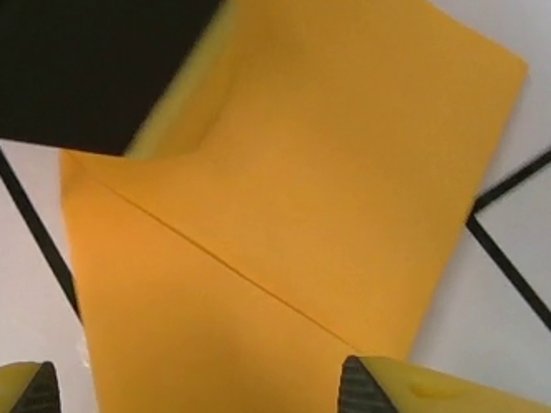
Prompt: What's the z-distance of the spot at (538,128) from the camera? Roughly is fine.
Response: 20 centimetres

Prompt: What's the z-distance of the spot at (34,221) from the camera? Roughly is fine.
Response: 17 centimetres

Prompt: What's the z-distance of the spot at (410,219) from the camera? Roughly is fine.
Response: 18 centimetres

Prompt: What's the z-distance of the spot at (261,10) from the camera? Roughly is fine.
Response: 20 centimetres

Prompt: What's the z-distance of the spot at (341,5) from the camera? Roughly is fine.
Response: 20 centimetres

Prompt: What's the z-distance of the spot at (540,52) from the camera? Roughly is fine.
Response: 21 centimetres

